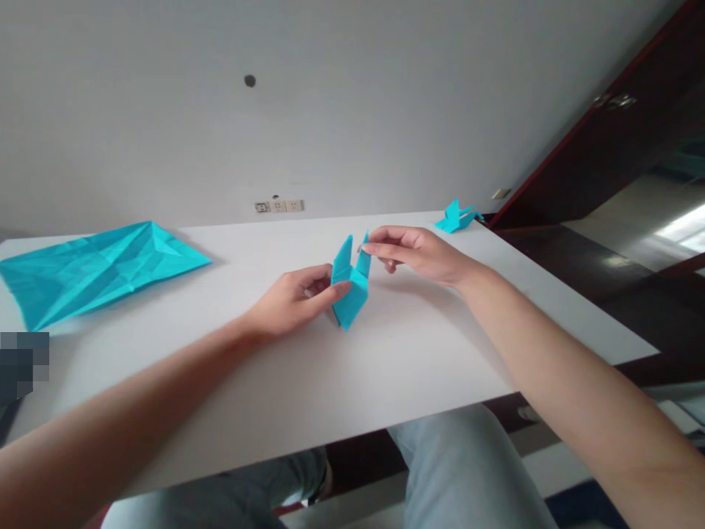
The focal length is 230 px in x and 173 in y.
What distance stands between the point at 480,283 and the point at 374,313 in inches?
5.32

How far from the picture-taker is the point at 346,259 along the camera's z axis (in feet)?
0.871

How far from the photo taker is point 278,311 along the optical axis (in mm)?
231

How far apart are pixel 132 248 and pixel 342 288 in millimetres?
381

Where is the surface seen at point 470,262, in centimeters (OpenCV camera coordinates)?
(12.9, -0.3, 25.9)

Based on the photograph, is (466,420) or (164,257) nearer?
(164,257)

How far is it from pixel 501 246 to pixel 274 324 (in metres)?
0.481

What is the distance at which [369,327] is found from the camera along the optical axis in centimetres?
29.0

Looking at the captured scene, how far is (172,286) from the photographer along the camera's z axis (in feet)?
1.014

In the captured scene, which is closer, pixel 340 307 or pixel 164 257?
pixel 340 307

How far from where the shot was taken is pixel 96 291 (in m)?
0.286

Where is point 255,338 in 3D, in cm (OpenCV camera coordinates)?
(-9.8, 9.9, 22.3)

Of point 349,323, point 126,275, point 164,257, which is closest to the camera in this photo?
point 349,323

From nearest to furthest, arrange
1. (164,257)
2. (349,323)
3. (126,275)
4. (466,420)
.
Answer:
(349,323) → (126,275) → (164,257) → (466,420)

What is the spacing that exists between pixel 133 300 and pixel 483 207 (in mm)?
1978

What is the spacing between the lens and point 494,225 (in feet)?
6.086

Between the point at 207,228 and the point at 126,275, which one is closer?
the point at 126,275

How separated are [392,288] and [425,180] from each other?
145.2 cm

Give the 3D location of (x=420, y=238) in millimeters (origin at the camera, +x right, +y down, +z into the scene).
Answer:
(77, -39, 265)

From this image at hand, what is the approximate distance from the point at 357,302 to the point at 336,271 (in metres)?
0.055

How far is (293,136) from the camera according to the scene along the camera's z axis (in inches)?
43.76

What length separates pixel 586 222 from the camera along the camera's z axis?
2.006m

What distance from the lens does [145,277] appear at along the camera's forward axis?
31.4 cm
